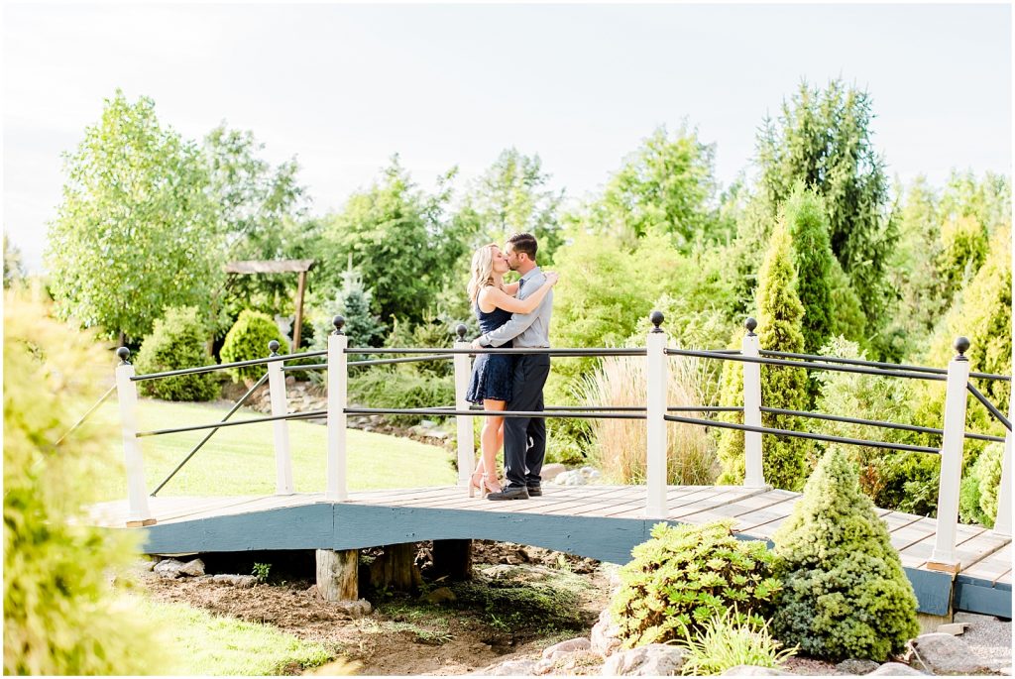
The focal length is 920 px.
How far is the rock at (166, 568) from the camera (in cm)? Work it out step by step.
Opposite edges: (152, 568), (181, 568)
Physical span ≈ 20.7 cm
Span in the image = 181 - 152 = 29 px
Depth = focal length × physical span / span in the image = 920 × 20.7 / 29 = 656.7 cm
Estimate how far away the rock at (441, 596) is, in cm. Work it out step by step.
Opposite edges: (420, 598), (455, 594)
Physical span ≈ 25.9 cm
Span in the image = √((455 - 420)² + (598 - 594)²) = 35 px
Depth = focal length × physical span / span in the image = 920 × 25.9 / 35 = 680.8 cm
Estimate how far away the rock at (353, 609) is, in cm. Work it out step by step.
Opposite edges: (335, 608), (371, 604)
Physical span ≈ 24.5 cm
Span in the image = √((371 - 335)² + (608 - 604)²) = 36 px
Depth = focal length × physical span / span in the image = 920 × 24.5 / 36 = 626.1 cm
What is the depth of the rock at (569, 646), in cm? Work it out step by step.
Opposite edges: (542, 651), (591, 643)
Physical span ≈ 27.7 cm
Span in the image = √((591 - 542)² + (651 - 643)²) = 50 px
Depth = focal length × physical span / span in the image = 920 × 27.7 / 50 = 509.7 cm
